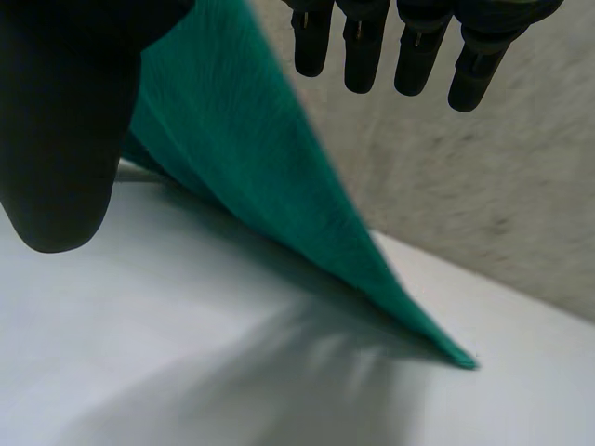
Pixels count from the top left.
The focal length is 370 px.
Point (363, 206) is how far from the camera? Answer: about 59.0 centimetres
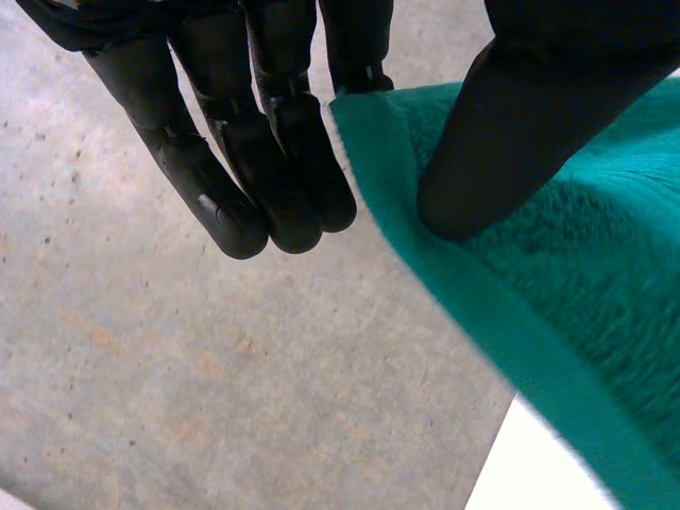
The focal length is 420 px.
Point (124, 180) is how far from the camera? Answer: about 64.3 centimetres
